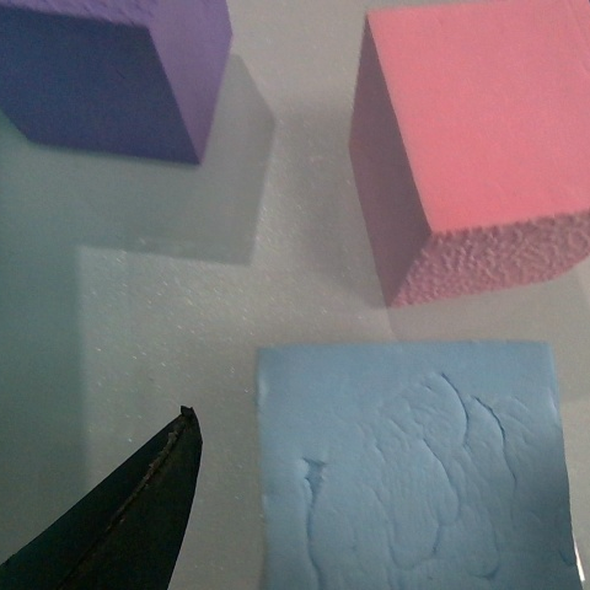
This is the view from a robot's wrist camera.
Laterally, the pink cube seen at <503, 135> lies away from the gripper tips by 3 centimeters right.
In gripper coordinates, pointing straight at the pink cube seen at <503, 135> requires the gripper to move up.
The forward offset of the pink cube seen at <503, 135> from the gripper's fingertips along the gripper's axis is 4 centimeters.
